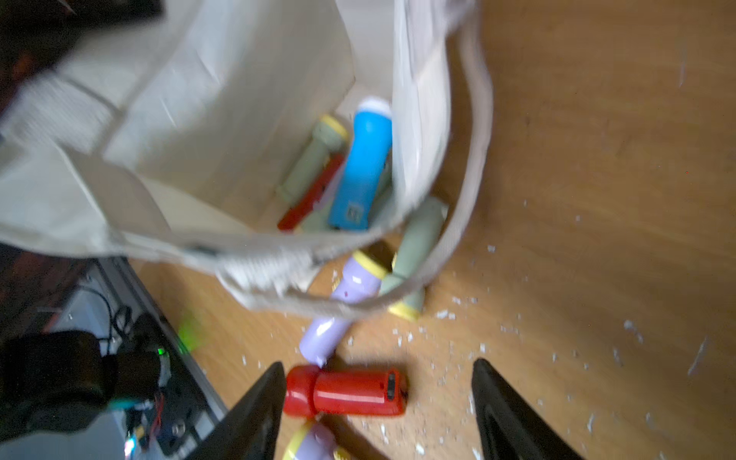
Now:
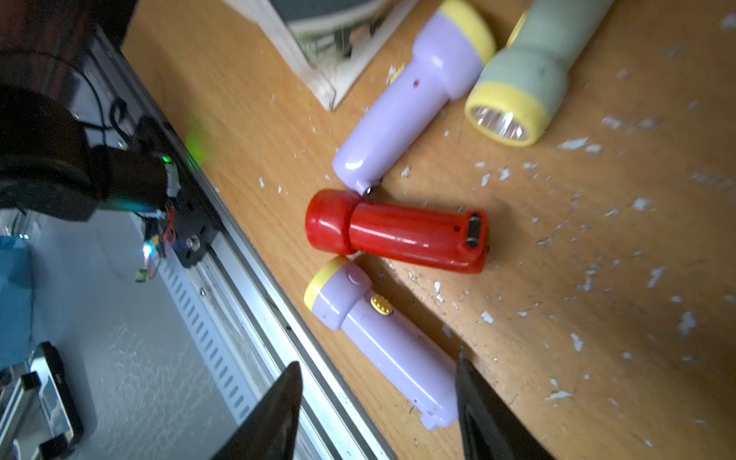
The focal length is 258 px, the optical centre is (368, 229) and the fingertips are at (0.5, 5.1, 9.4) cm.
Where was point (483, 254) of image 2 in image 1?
[400, 401]
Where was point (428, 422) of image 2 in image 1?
out of view
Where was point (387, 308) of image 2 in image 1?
[346, 457]
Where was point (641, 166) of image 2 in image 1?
[476, 325]
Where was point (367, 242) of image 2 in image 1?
[327, 404]
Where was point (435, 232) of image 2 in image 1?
[369, 390]
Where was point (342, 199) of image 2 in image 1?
[307, 373]
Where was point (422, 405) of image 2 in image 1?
out of view
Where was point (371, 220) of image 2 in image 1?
[328, 386]
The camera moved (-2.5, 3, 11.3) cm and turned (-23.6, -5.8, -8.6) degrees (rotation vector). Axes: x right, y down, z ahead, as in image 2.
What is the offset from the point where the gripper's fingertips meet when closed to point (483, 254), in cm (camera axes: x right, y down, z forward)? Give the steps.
Same point in image 1: (400, 401)
Lens distortion: small
Without the rotation = (400, 401) rotated by (23.6, 5.8, 8.6) degrees = (405, 280)
Disparity in x = 405 - 483 = -78 px
Pixels from centre = 405 - 368 = 37 px
Depth = (focal length * move right - pixels from centre * move ahead) / disparity = (258 * (-2.5) - 37 * 11.3) / (-78) = (-645 - 418.1) / (-78) = -1063.1 / (-78) = 13.6 cm
Right of the camera = (x - centre x) * depth / focal length = (483 - 368) * 13.6 / 258 = 6.1 cm
Down from the camera = (y - centre y) * depth / focal length = (254 - 229) * 13.6 / 258 = 1.3 cm
Offset = (right, down, depth) - fingertips = (6.1, 1.3, 13.6) - (0.5, 5.1, 9.4) = (5.6, -3.8, 4.2) cm
Between the fingers? no
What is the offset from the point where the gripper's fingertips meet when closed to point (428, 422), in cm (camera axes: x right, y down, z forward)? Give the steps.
Same point in image 1: out of view, so can't triangulate
Estimated depth: about 16.0 cm
Right of the camera: about 3.7 cm
Down from the camera: about 11.2 cm
Offset = (right, down, depth) - fingertips = (3.7, 11.2, 16.0) - (0.5, 5.1, 9.4) = (3.2, 6.1, 6.6) cm
Between the fingers? no
